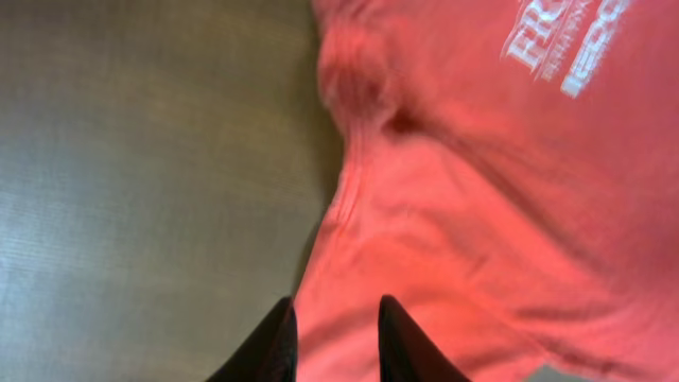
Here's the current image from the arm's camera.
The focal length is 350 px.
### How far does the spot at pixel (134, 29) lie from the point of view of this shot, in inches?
approximately 7.1 in

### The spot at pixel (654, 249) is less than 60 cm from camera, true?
yes

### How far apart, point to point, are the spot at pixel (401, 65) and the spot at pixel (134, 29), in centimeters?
approximately 14.8 cm

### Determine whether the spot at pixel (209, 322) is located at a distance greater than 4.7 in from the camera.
yes

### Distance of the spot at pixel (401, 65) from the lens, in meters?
approximately 0.206 m

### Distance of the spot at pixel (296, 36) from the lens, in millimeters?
approximately 195 mm

